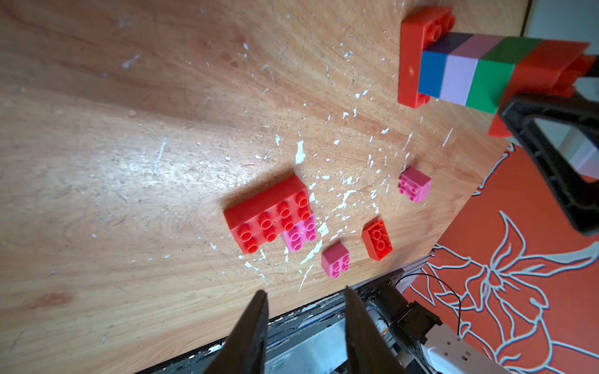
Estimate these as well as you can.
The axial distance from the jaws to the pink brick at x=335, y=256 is 13.4cm.
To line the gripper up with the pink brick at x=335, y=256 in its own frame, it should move 4.2cm to the right and 11.1cm down.
